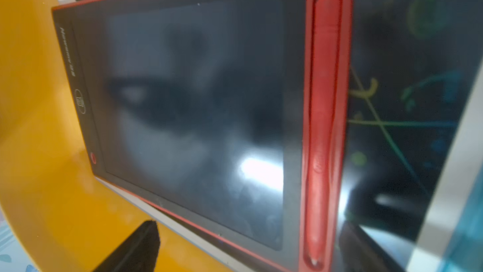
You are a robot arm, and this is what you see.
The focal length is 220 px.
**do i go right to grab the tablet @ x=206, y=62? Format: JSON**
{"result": false}

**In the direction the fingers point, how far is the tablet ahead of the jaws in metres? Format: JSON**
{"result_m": 0.040}

